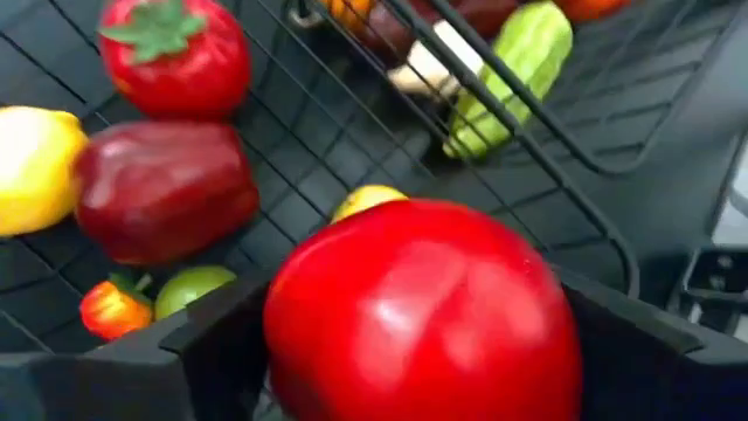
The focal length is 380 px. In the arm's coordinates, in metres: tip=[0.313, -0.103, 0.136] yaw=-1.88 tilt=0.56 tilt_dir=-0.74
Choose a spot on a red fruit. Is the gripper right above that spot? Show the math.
Red fruit: pixel (422, 331)
Where the gripper would land: (411, 279)
Gap right in the picture ~ -0.014 m (measured in the arm's xy plane; from this camera angle, the point appears right of the landing spot)
Gap up in the picture ~ -0.008 m
Picture right, in the arm's axes = (cos(yaw), sin(yaw)) = (cos(-1.88), sin(-1.88)) = (-0.304, -0.953)
Picture up, in the arm's axes = (-sin(yaw), cos(yaw)) = (0.953, -0.304)
Move = gap right * picture right + gap up * picture up = -0.014 * (-0.304, -0.953) + (-0.008) * (0.953, -0.304) = (-0.003, 0.016) m
Target = tip + move = (0.313, -0.103) + (-0.003, 0.016) = (0.310, -0.087) m
Distance to move = sqrt((-0.003)**2 + 0.016**2) = 0.016 m
Lined up (within 0.02 m)? 0.016 < 0.02, so yes
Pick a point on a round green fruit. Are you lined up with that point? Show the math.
Round green fruit: pixel (195, 281)
Where the gripper would land: (411, 279)
Gap right in the picture ~ -0.076 m
Gap up in the picture ~ -0.002 m
Picture right, in the arm's axes = (cos(yaw), sin(yaw)) = (cos(-1.88), sin(-1.88)) = (-0.304, -0.953)
Picture up, in the arm's axes = (-sin(yaw), cos(yaw)) = (0.953, -0.304)
Move = gap right * picture right + gap up * picture up = -0.076 * (-0.304, -0.953) + (-0.002) * (0.953, -0.304) = (0.021, 0.073) m
Target = tip + move = (0.313, -0.103) + (0.021, 0.073) = (0.334, -0.030) m
Distance to move = sqrt(0.021**2 + 0.073**2) = 0.076 m
Lined up (within 0.02 m)? 0.076 >= 0.02, so no
